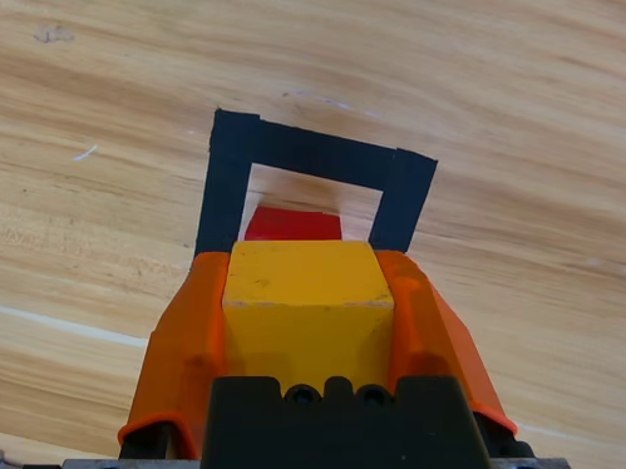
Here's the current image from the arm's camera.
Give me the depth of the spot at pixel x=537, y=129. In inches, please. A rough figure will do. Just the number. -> 9
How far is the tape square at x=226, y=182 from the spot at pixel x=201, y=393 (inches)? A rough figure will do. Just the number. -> 6
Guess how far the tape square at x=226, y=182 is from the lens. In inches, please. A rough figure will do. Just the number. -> 9
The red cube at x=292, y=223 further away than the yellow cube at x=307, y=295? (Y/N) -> Y
